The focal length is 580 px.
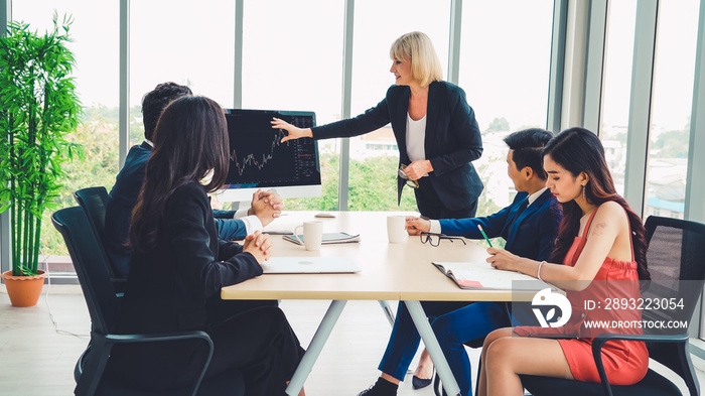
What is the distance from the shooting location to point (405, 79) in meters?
3.01

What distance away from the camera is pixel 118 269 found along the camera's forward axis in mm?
2039

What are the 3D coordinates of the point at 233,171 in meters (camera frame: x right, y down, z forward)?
(-0.53, -0.12, 2.58)

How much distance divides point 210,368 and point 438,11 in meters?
3.52

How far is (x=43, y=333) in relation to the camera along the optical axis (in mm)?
3396

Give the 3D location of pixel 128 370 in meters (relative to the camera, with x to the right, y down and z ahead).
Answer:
(-0.57, 0.44, 1.47)

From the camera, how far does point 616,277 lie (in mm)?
1680

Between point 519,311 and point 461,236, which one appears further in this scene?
point 461,236

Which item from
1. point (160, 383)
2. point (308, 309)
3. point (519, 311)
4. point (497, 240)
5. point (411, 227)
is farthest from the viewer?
point (497, 240)

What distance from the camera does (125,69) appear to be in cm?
419

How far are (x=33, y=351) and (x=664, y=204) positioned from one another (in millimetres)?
3605

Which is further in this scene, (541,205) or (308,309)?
(308,309)

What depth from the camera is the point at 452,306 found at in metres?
2.39

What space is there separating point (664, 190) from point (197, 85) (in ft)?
10.4

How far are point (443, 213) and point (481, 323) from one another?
3.45 ft

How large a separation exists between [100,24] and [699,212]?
405 cm

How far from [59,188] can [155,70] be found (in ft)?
3.54

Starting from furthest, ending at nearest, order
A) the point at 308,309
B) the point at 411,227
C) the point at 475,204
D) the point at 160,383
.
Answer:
1. the point at 308,309
2. the point at 475,204
3. the point at 411,227
4. the point at 160,383

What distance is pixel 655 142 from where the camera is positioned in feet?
11.4

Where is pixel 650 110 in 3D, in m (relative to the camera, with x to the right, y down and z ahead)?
(1.81, -0.53, 3.53)

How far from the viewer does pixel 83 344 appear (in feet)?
10.6

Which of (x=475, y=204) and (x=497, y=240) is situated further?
(x=497, y=240)

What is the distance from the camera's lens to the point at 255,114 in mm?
2672
